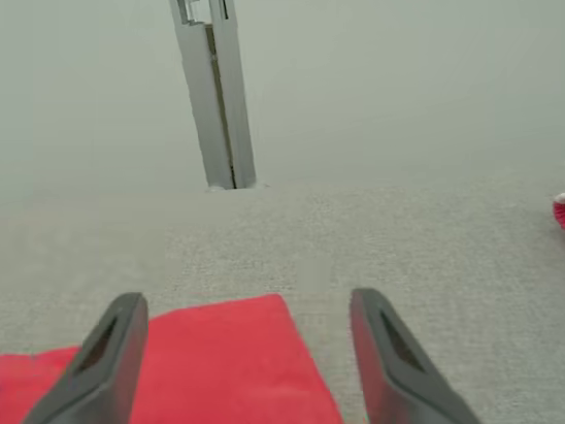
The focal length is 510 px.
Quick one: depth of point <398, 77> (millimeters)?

692

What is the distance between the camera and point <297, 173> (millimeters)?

760

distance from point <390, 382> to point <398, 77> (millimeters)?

653

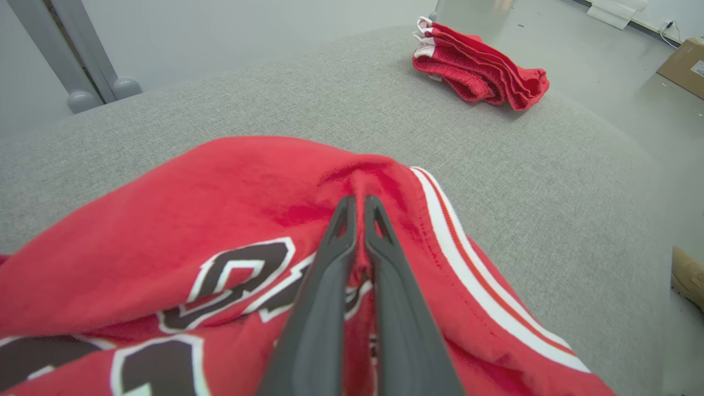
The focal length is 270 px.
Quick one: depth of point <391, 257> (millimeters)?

74

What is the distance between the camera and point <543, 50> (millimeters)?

1797

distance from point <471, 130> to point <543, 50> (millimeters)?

2121

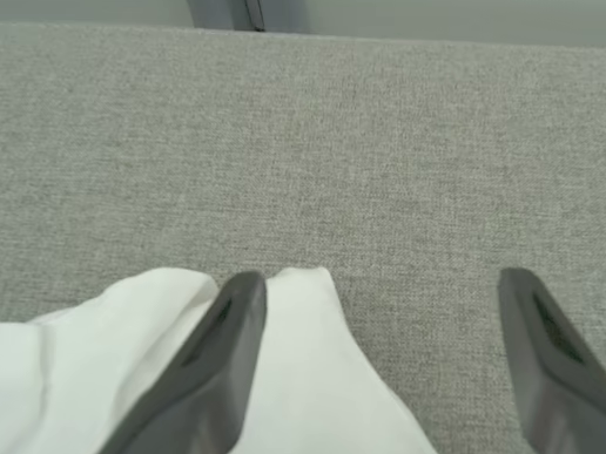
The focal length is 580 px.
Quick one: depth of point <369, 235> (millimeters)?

199

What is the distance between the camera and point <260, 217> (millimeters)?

204

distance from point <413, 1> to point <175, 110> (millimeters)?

343

